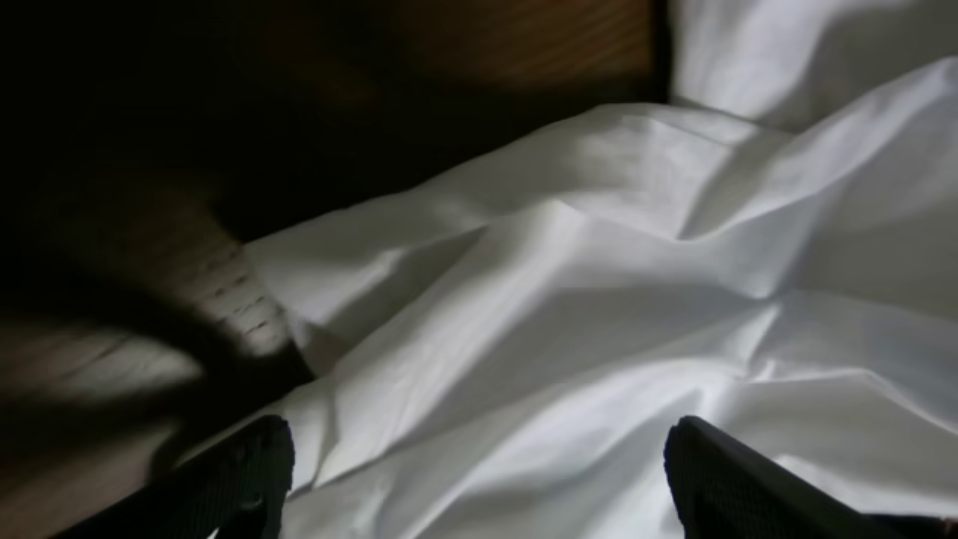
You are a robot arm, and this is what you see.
Operator: The white fabric at 677,262 sideways from the fingers: how far?
Robot: 6.1 cm right
Operator: how far till the fingertips are even with the white fabric at 677,262
Robot: 6.6 cm
